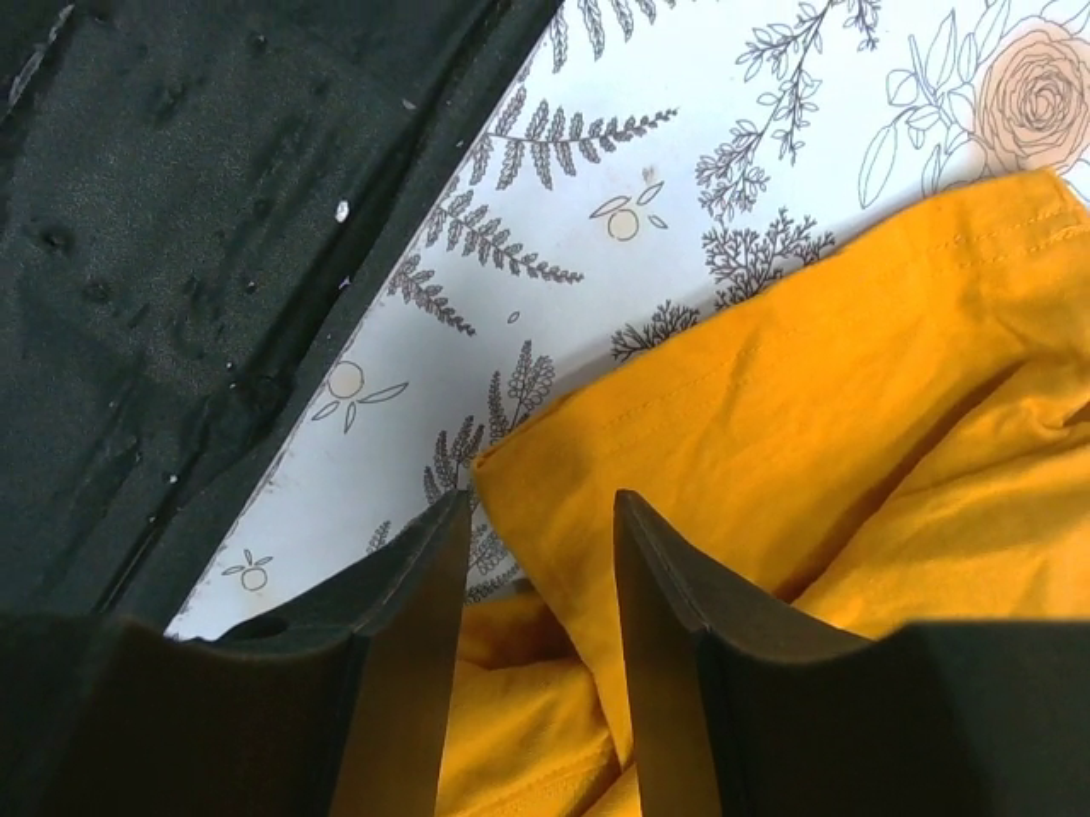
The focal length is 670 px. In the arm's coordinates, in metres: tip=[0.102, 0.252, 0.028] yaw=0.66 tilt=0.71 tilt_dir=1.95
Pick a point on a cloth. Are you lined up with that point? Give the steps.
Cloth: pixel (864, 438)
Spot straight below the gripper: (535, 496)
Error right in the picture ≈ 0.090 m
Error up in the picture ≈ 0.008 m
Picture right, in the arm's axes = (cos(yaw), sin(yaw)) = (cos(0.66), sin(0.66)) = (0.790, 0.613)
Picture up, in the arm's axes = (-sin(yaw), cos(yaw)) = (-0.613, 0.790)
Move = error right × picture right + error up × picture up = 0.090 × (0.790, 0.613) + 0.008 × (-0.613, 0.790) = (0.066, 0.061) m
Goal = tip + move = (0.102, 0.252) + (0.066, 0.061) = (0.168, 0.313) m
Distance to move = √(0.066² + 0.061²) = 0.090 m
Lined up (within 0.02 m)? 0.090 ≥ 0.02, so no
